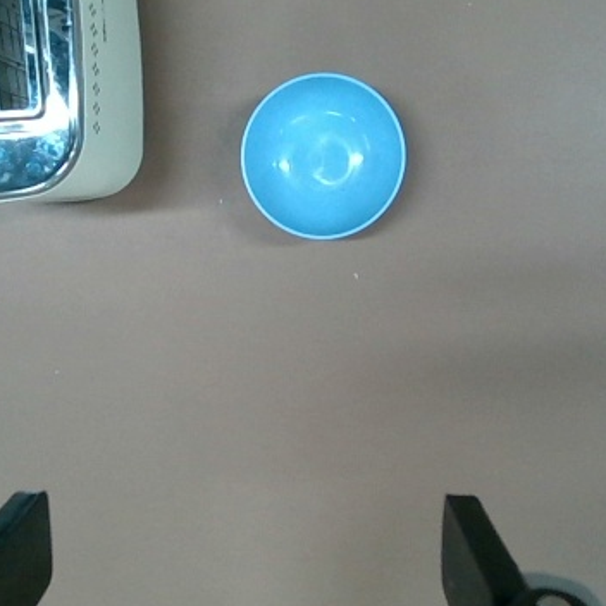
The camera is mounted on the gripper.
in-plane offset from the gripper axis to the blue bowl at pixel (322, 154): Right by 4.0 centimetres, then up by 13.6 centimetres.
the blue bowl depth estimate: 57.5 centimetres.
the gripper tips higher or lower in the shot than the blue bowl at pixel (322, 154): Lower.
